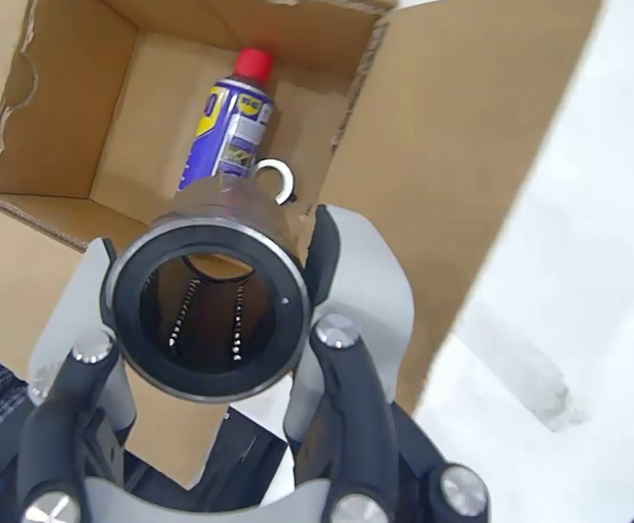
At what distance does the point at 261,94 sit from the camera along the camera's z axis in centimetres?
37.1

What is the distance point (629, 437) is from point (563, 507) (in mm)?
89

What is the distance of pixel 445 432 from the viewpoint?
1.438ft

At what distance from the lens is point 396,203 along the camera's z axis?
22.0 centimetres

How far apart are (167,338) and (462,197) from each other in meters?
0.144

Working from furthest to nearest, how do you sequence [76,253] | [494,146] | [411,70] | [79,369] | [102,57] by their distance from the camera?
[102,57] → [76,253] → [411,70] → [494,146] → [79,369]

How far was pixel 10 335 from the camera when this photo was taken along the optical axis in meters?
0.305

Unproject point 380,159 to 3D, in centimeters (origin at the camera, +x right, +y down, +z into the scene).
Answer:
(3.3, -5.6, 23.5)

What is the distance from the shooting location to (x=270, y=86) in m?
0.419

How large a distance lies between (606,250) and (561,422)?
162mm

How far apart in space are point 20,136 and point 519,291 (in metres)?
0.497

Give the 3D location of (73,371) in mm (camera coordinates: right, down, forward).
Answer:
(-49, 23, 74)

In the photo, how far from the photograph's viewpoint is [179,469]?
0.289 metres

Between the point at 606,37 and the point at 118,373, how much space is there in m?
0.475

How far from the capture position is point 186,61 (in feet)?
1.414

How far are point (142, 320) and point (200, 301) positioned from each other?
0.035 metres

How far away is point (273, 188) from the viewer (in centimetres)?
42.4

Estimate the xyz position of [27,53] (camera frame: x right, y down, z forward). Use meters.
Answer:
(-0.259, -0.190, 0.309)

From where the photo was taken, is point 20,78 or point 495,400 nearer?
point 20,78

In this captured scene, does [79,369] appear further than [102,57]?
No

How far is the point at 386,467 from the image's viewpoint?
71 mm

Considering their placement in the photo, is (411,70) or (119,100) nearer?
(411,70)

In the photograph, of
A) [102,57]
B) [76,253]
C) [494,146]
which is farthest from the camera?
[102,57]
